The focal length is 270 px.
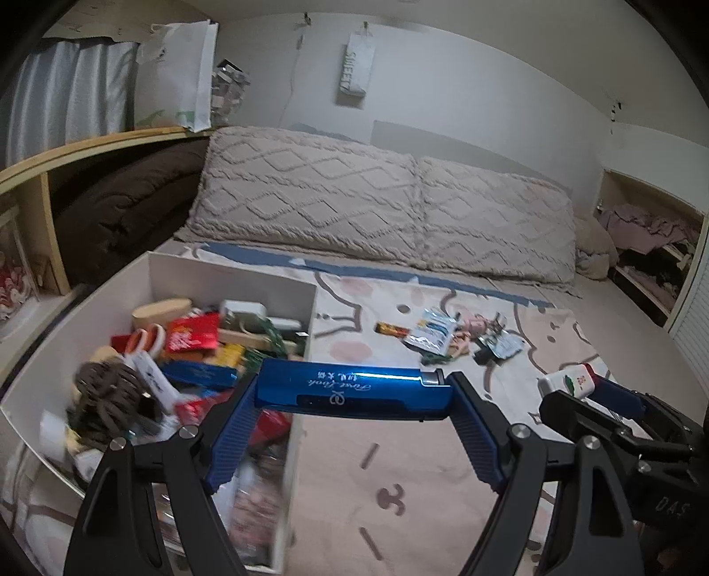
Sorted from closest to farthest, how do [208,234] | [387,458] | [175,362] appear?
[175,362] < [387,458] < [208,234]

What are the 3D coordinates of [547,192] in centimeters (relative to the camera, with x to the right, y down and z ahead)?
(74.0, -42.6, 76.8)

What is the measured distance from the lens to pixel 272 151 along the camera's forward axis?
659 millimetres

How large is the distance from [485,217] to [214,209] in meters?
0.802

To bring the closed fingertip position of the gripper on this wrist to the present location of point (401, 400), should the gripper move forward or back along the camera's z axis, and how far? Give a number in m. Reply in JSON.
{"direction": "back", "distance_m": 0.027}

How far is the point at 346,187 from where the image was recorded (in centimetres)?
70.0

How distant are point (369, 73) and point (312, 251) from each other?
2.706 feet

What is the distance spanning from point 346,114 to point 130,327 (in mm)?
1163

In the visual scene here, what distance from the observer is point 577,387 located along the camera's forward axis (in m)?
0.366

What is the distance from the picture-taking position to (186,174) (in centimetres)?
57.2

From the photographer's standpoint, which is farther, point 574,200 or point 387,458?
point 574,200

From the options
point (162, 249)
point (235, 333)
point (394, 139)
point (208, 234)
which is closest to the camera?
point (235, 333)

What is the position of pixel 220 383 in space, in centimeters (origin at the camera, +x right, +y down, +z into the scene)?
(-12.3, 7.3, 22.6)

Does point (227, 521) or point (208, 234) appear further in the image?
point (208, 234)

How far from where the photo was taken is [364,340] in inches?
17.03

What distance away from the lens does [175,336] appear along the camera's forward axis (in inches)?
10.54

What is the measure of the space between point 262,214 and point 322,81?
0.800m

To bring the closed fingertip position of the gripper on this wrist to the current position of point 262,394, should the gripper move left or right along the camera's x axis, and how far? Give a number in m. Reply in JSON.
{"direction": "left", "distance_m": 0.035}

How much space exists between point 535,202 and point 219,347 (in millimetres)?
1030

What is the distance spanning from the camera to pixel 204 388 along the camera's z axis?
0.225 meters

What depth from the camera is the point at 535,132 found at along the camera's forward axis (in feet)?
3.083

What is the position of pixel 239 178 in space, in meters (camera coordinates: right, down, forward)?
(-0.305, -0.343, 0.638)

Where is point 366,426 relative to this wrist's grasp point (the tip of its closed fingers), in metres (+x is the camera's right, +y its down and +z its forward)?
(0.018, 0.109, 0.168)

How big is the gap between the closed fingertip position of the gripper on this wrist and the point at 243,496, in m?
0.132

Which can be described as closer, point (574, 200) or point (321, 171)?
point (321, 171)

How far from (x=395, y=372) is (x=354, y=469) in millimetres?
201

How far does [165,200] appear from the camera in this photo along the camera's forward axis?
1.693ft
